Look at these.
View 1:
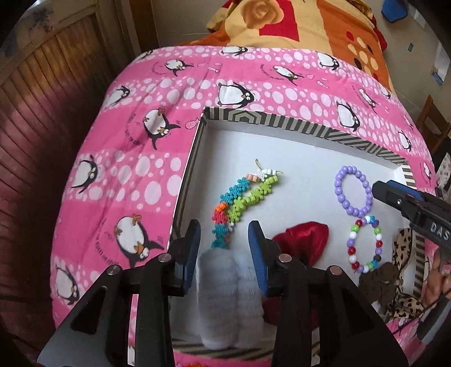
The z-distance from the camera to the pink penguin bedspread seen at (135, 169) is 7.0 inches.
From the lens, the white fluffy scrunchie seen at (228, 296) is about 3.8 inches away.
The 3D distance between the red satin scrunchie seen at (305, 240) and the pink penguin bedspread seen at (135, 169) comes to 7.3 inches.
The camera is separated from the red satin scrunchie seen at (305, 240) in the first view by 5.3 inches.
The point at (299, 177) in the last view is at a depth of 7.0 inches.
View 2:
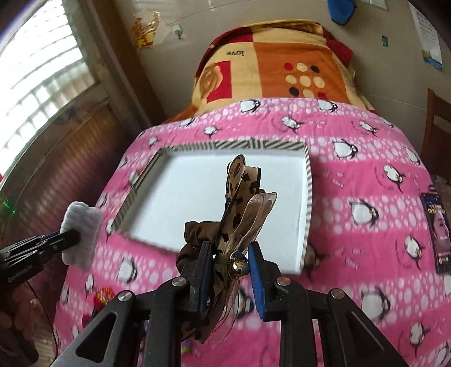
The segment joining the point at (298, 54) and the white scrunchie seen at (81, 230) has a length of 25.5 inches.
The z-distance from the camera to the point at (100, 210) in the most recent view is 14.6 inches.
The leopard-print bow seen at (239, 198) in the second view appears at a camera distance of 5.0 inches.
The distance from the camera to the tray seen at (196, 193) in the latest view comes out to 12.9 inches.
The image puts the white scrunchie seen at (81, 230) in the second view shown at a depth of 6.1 inches.
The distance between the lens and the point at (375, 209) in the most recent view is 8.3 inches.
